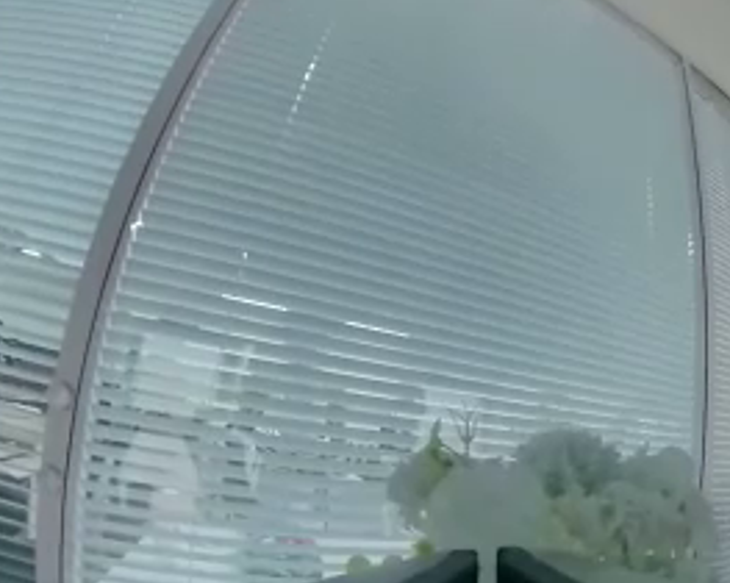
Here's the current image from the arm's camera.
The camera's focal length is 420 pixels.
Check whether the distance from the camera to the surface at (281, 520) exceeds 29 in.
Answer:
Nope.
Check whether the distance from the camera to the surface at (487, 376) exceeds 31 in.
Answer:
Nope.
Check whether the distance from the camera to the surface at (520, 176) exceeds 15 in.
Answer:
Yep.
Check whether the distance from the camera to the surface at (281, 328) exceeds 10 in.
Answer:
Yep.
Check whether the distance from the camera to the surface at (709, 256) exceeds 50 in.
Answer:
Nope.
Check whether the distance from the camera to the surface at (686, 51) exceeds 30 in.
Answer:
Yep.
